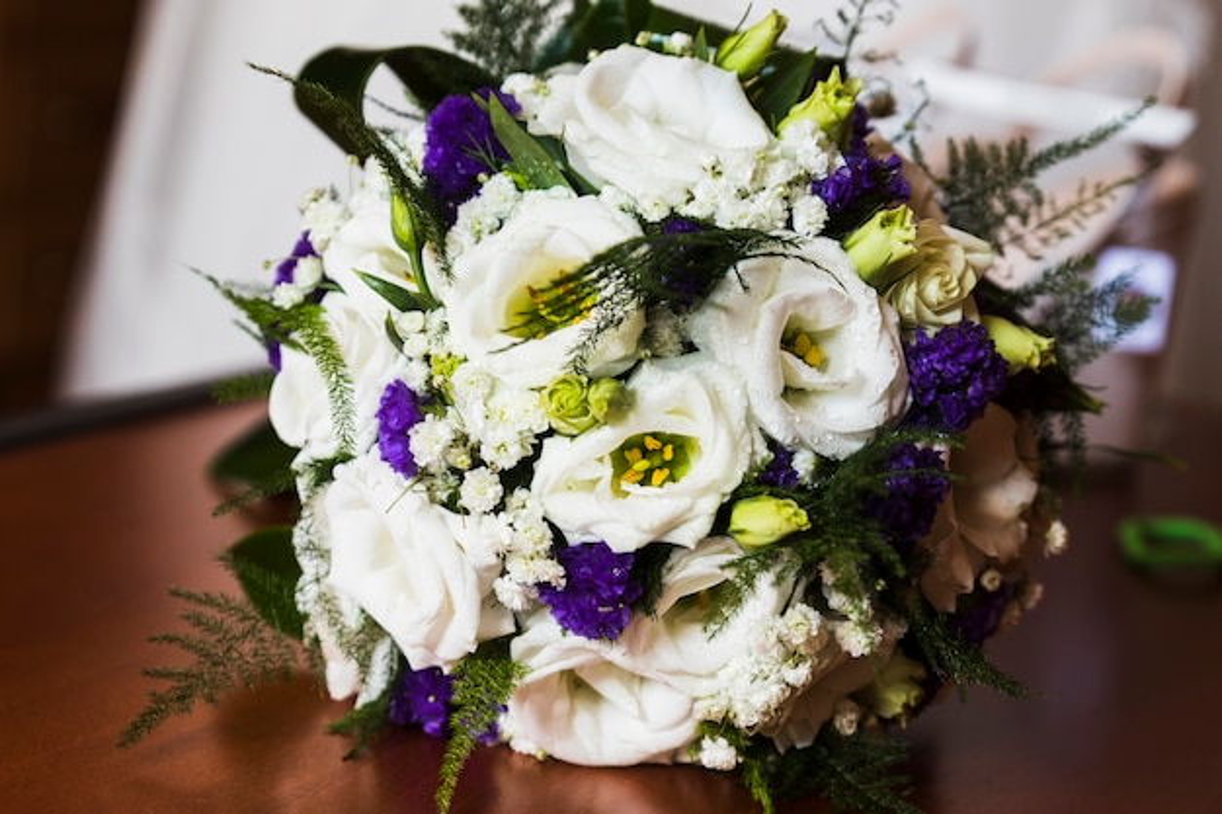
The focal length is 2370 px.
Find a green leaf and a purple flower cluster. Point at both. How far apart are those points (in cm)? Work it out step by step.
Green leaf: pixel (358, 73), depth ≈ 81.1 cm
Purple flower cluster: pixel (285, 280), depth ≈ 77.6 cm
Difference across the image ≈ 7.5 cm
Depth difference = 81.1 - 77.6 = 3.5 cm
Total distance = √(difference across the image² + depth difference²) = √(7.5² + 3.5²) = 8.3 cm
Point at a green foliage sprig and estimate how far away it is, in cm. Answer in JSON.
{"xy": [654, 276], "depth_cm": 68.0}
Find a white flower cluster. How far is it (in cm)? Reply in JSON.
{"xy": [627, 414], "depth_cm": 68.5}
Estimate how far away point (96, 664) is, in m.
0.835
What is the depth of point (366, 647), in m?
0.752
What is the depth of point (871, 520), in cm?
68.6
